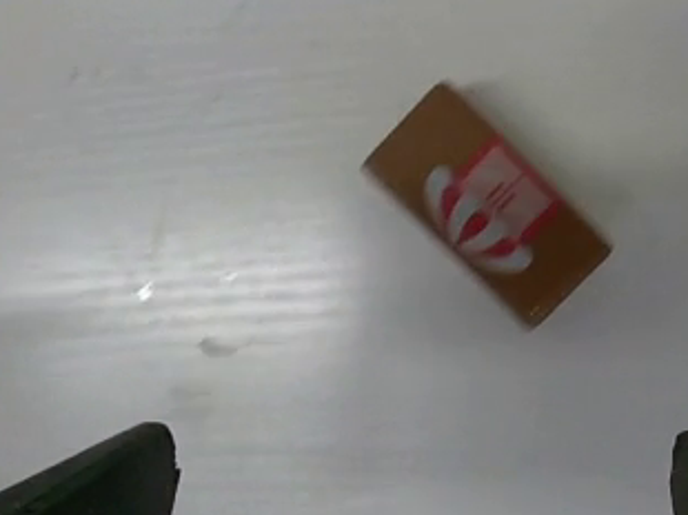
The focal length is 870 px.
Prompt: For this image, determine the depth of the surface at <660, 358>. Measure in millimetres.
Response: 238 mm

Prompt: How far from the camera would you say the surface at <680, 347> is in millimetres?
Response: 237 mm

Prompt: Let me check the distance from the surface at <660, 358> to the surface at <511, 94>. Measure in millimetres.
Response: 85 mm

